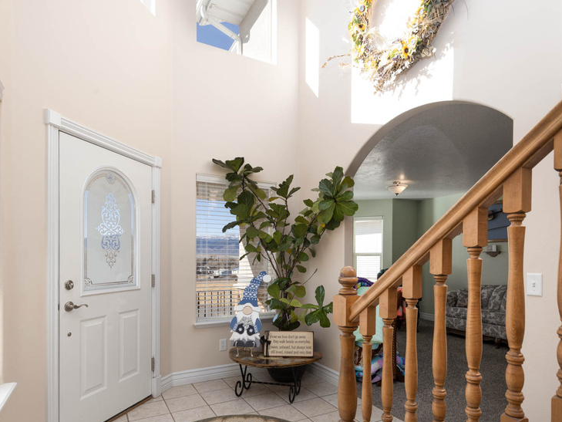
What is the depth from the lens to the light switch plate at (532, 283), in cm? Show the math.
Edge pixels: (534, 272), (534, 296)
Physical span parallel to the image plane: about 12.2 cm
Span in pixels = 296 - 272 = 24 px
Focal length: about 370 px
Distance from the camera = focal length * physical span / span in pixels = 370 * 12.2 / 24 = 188.1 cm
